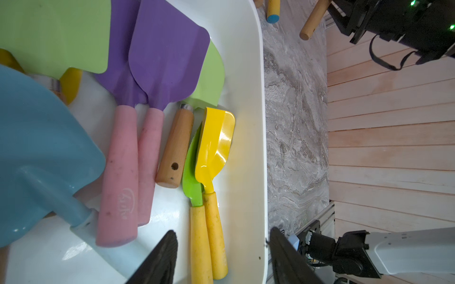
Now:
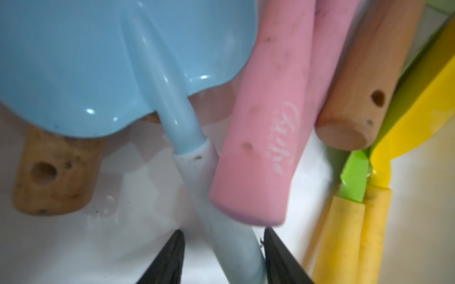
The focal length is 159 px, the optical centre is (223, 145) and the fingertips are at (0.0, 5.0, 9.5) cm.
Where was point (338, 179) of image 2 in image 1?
[188, 197]
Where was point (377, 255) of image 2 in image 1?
[218, 228]
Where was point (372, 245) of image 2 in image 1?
[214, 224]
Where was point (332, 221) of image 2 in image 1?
[192, 220]
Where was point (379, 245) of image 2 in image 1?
[217, 223]
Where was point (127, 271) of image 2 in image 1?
out of view
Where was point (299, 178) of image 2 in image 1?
[167, 205]
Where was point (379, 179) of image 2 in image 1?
[208, 189]
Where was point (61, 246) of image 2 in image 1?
out of view
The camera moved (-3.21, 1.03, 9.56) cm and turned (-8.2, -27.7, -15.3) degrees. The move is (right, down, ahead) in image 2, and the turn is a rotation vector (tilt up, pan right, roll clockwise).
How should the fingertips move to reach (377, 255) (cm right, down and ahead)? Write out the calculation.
In image 1: (218, 228)
Lens distortion: small
Corrected for the turn = (218, 228) rotated by (8.2, 27.7, 15.3) degrees = (277, 212)
Parallax in x = 277 - 377 = -100 px
Pixels from centre = 277 - 223 = 54 px
Depth = (focal length × move right - pixels from centre × move ahead) / parallax = (159 × (-3.21) - 54 × 9.56) / (-100) = (-510.39 - 516.24) / (-100) = -1026.63 / (-100) = 10.3 cm
Right of the camera ≈ 10.0 cm
Down from the camera ≈ 6.7 cm
Offset = (right, down, depth) - fingertips = (10.0, 6.7, 10.3) - (0.0, 5.0, 9.5) = (10.0, 1.7, 0.8) cm
If I closed now, would that point be between the fingertips? no
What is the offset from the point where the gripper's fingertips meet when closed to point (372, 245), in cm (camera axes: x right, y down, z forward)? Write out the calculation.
In image 1: (214, 224)
Lens distortion: small
Corrected for the turn = (214, 224) rotated by (8.2, 27.7, 15.3) degrees = (274, 206)
Parallax in x = 274 - 372 = -98 px
Pixels from centre = 274 - 223 = 51 px
Depth = (focal length × move right - pixels from centre × move ahead) / parallax = (159 × (-3.21) - 51 × 9.56) / (-98) = (-510.39 - 487.56) / (-98) = -997.95 / (-98) = 10.2 cm
Right of the camera ≈ 9.6 cm
Down from the camera ≈ 6.0 cm
Offset = (right, down, depth) - fingertips = (9.6, 6.0, 10.2) - (0.0, 5.0, 9.5) = (9.6, 1.0, 0.7) cm
If I closed now, would that point be between the fingertips? no
